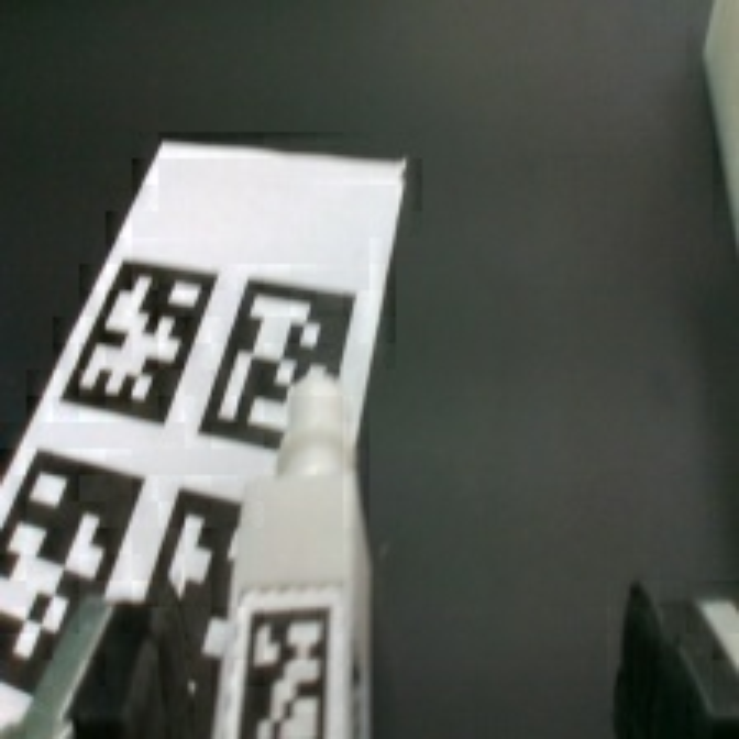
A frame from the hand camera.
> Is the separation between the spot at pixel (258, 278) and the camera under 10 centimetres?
no
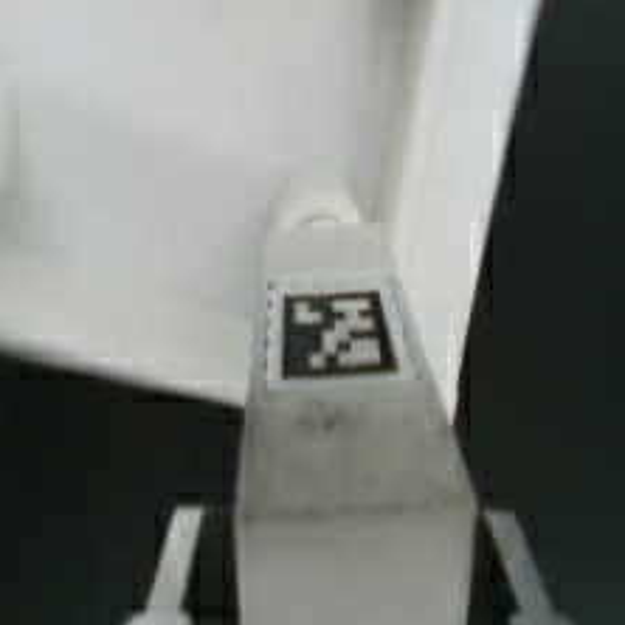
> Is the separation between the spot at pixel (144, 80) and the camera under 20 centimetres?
yes
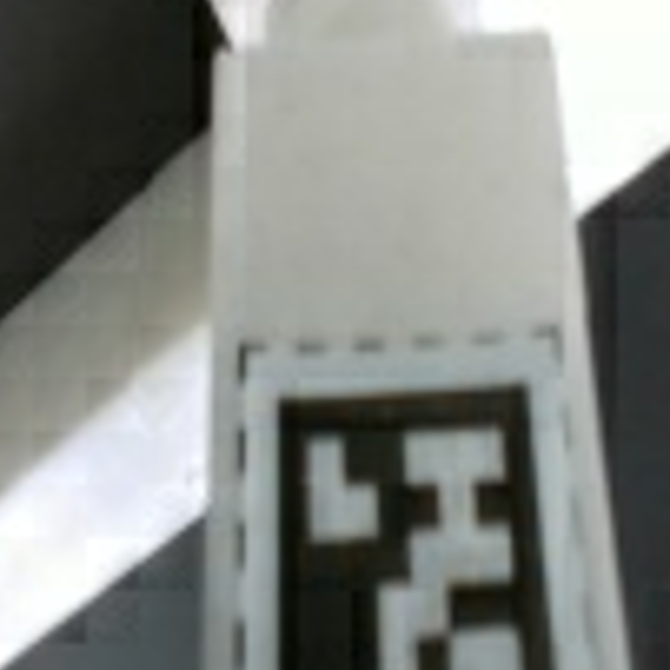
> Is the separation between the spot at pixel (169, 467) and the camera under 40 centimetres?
yes
